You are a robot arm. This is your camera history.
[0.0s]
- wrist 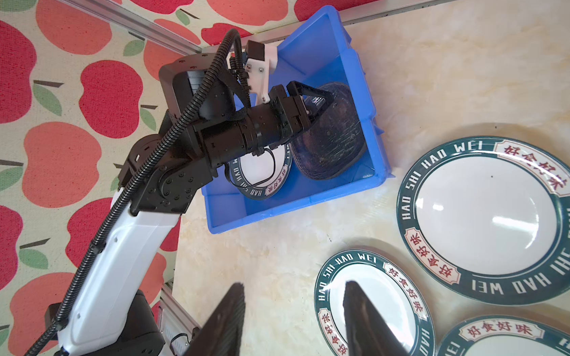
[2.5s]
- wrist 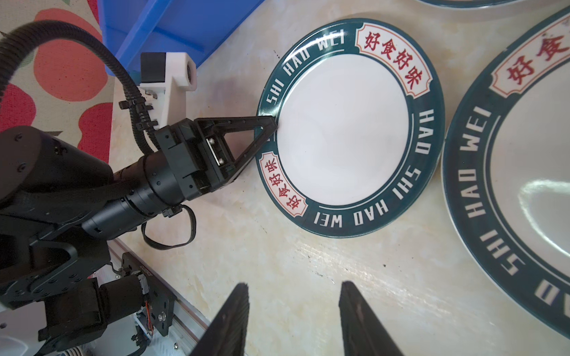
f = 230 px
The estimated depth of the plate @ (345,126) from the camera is 21.2cm.
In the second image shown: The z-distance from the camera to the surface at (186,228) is 37.8cm.
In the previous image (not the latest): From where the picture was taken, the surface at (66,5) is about 51.1cm away.
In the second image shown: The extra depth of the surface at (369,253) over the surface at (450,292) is 3.5cm.
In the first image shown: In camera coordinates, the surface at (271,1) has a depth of 43.6cm.
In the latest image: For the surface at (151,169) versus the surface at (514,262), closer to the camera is the surface at (514,262).
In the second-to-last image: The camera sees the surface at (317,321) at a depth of 42.3cm.
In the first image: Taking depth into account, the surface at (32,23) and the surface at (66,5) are 7.7cm apart.
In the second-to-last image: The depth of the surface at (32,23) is 48.0cm.
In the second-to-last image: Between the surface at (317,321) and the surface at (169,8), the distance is 71.3cm.
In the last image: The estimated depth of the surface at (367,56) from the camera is 18.9cm.
